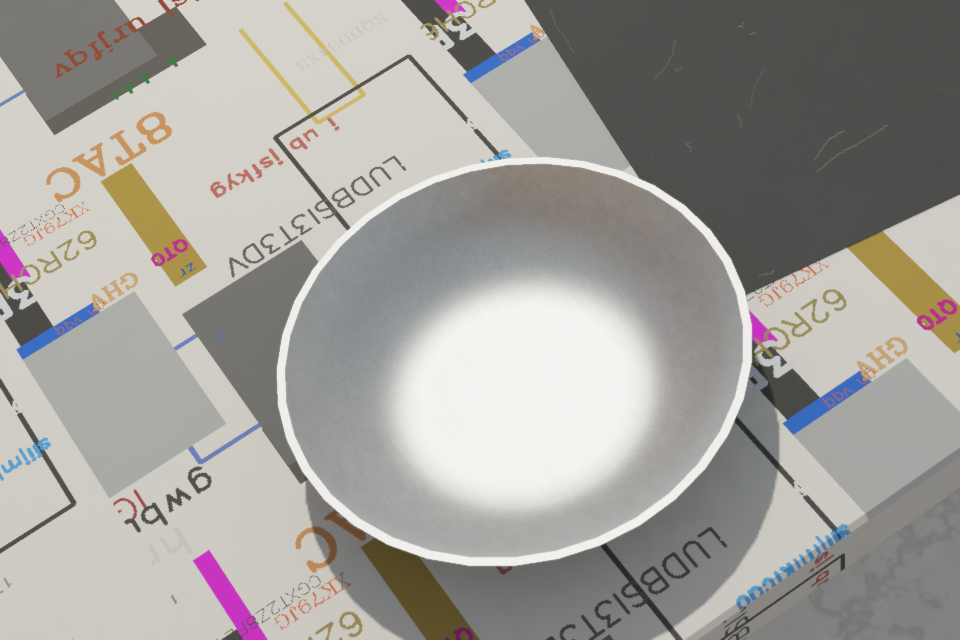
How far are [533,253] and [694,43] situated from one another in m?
0.128

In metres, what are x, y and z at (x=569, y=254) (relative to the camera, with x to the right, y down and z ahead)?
(0.035, -0.025, 0.756)

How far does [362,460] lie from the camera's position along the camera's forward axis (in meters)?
0.717

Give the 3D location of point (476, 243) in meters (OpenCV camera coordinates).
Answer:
(-0.001, -0.030, 0.762)

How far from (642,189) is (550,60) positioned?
11.4 centimetres

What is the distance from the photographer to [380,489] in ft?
2.324

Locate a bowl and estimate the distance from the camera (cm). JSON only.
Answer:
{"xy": [514, 361], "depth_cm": 74.2}

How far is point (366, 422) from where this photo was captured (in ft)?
2.396

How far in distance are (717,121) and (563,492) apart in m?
0.180

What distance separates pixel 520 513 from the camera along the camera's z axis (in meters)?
0.704

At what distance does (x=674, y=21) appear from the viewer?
82.6 cm

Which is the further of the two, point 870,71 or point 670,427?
point 870,71

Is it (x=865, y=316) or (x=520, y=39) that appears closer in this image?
(x=865, y=316)

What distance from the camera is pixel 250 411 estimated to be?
75.5cm

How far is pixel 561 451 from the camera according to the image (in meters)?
0.718

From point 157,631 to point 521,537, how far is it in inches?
5.45

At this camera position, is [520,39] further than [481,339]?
Yes

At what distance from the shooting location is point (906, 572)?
159.1 centimetres
